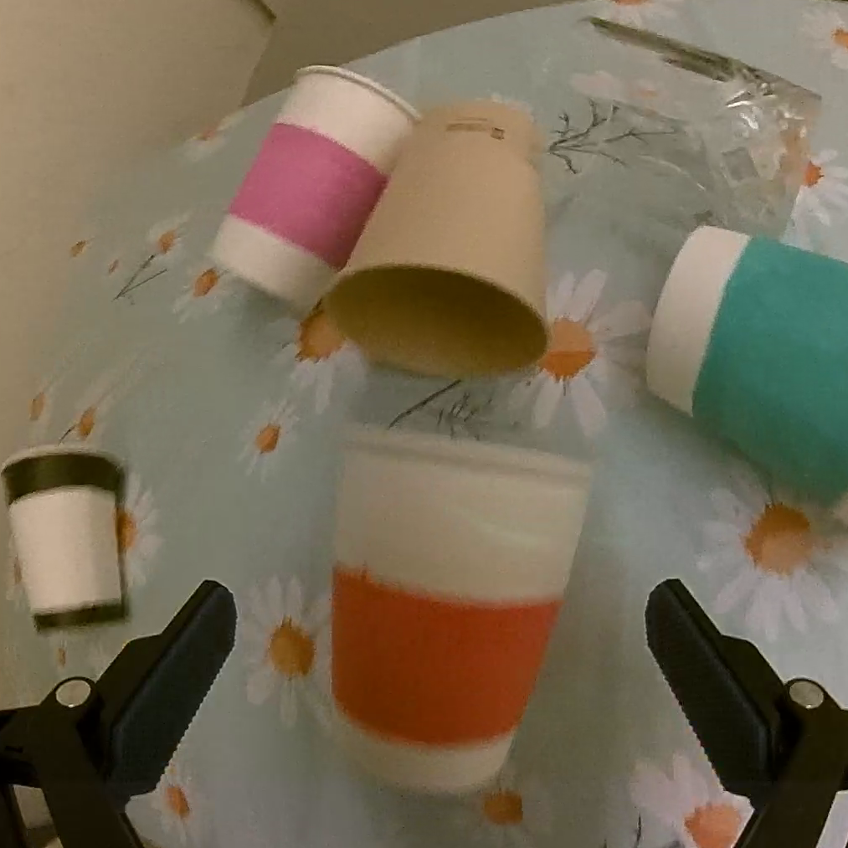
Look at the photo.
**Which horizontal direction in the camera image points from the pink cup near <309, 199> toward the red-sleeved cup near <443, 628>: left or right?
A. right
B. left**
A

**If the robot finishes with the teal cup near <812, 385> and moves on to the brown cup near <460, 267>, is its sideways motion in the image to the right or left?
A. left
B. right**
A

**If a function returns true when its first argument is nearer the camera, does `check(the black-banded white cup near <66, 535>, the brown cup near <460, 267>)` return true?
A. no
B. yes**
A

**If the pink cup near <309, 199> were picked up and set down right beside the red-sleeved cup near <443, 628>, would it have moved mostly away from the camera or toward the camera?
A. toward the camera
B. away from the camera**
A

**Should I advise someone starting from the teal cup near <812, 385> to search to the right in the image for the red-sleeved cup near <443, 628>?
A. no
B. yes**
A

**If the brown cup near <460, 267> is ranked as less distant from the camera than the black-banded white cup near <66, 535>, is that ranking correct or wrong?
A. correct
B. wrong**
A

